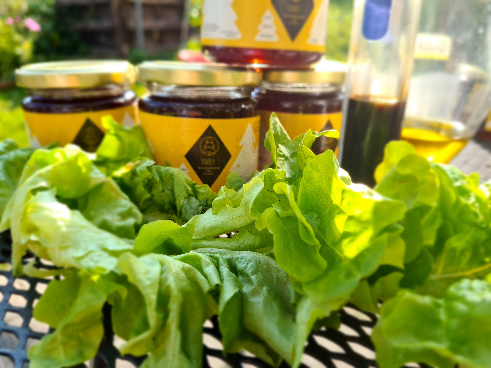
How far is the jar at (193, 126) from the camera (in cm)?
26.2
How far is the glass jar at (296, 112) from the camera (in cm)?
33.2
